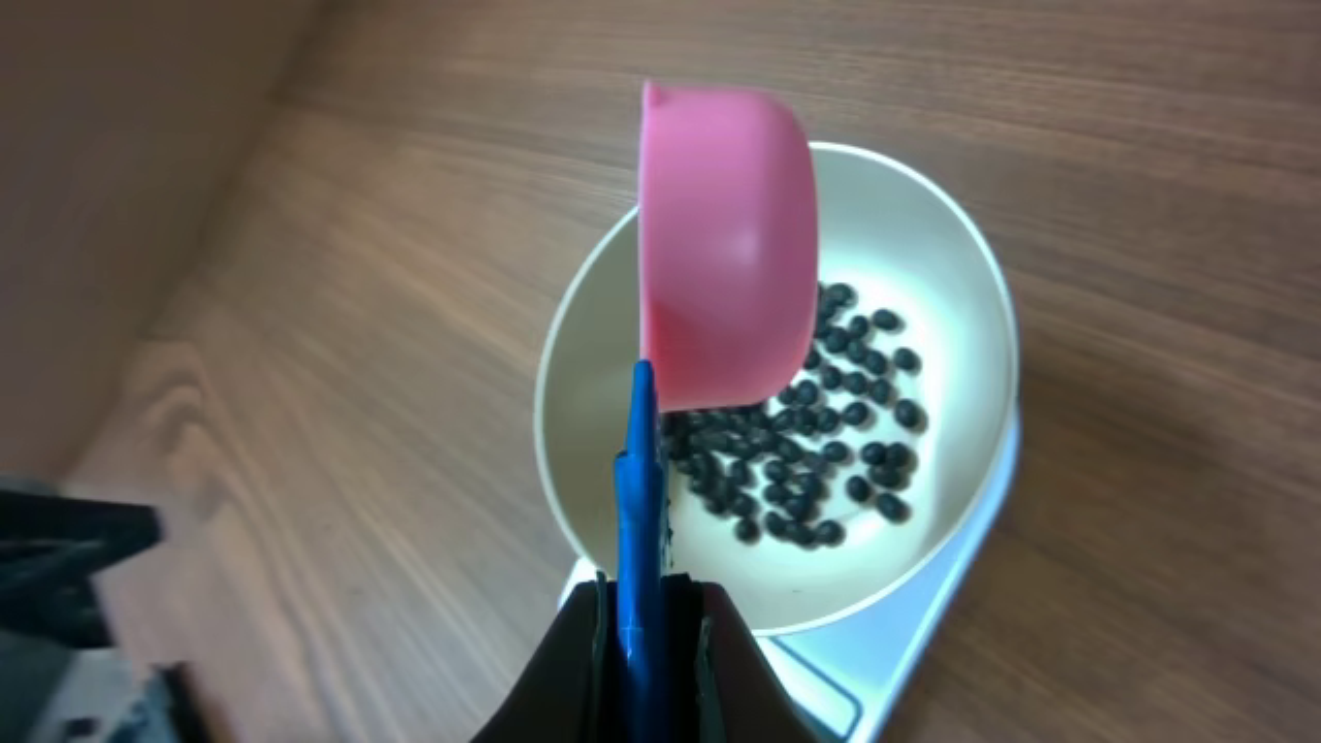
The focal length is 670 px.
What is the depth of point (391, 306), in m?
0.516
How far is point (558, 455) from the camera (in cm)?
25.9
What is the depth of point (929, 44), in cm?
33.5
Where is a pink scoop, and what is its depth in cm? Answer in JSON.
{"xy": [727, 186], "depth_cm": 12.4}
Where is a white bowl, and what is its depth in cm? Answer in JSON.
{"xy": [905, 248], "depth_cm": 23.8}
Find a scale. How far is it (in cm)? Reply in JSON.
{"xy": [841, 682], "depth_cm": 25.1}
